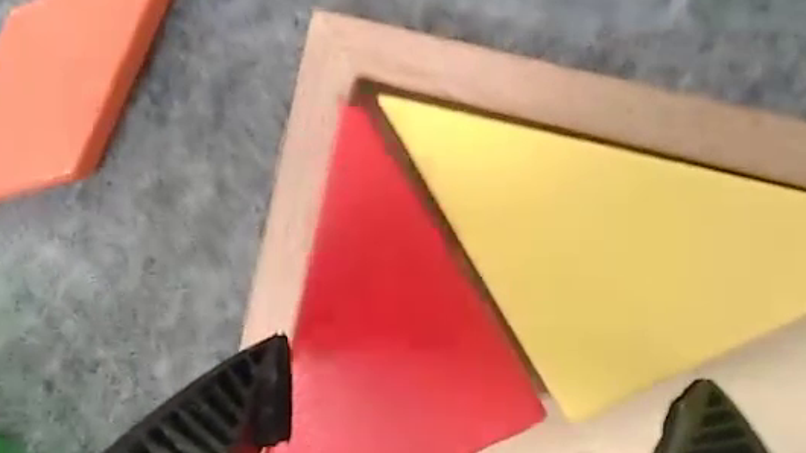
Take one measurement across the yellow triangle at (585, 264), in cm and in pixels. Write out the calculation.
Physical size ≈ 4.7 cm
Endpoints: (554, 395), (613, 148)
Size in pixels = √((613 - 554)² + (395 - 148)²) = 254 px
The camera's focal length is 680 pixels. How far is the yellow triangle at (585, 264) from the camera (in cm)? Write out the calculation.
Depth = focal length × physical size / size in pixels = 680 × 4.7 / 254 = 12.6 cm
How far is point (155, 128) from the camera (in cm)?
14.6
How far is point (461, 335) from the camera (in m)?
0.133
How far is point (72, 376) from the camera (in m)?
0.160
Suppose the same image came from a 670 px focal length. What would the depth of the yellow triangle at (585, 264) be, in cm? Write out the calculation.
Depth = focal length × physical size / size in pixels = 670 × 4.7 / 254 = 12.4 cm
